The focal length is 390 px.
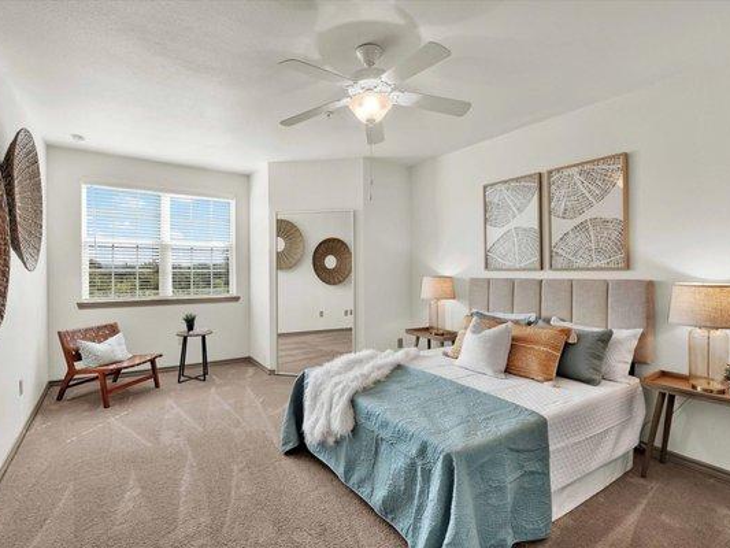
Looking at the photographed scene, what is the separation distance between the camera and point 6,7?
194 cm

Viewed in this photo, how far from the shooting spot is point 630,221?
306cm

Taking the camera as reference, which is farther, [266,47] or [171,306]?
[171,306]

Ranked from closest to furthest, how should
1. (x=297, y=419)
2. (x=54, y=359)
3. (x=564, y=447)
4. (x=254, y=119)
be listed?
(x=564, y=447)
(x=297, y=419)
(x=254, y=119)
(x=54, y=359)

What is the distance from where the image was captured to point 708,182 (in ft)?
8.87

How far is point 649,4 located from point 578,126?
1.34 metres

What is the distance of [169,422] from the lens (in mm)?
3291

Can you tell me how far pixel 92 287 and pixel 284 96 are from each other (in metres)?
3.33

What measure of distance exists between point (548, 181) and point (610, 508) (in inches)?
98.6

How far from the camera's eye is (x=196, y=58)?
95.1 inches

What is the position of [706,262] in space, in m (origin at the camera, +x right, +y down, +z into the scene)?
(2.26, -0.08, 2.71)

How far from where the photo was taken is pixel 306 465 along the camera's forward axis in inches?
105

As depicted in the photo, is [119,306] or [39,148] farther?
[119,306]

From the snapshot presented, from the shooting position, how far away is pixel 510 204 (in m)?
3.86

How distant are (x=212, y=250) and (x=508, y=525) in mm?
4633

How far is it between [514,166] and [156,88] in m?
3.15

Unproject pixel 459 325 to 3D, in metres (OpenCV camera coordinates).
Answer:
(1.06, 0.58, 4.48)

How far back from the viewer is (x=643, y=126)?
2982mm

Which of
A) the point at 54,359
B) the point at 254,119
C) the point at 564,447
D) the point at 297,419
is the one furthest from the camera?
the point at 54,359

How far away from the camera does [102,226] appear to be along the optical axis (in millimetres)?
4493

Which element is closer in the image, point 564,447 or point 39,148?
point 564,447

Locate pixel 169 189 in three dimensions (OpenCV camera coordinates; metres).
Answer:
(-2.48, -1.06, 4.85)

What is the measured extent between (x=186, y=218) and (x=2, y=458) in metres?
3.24
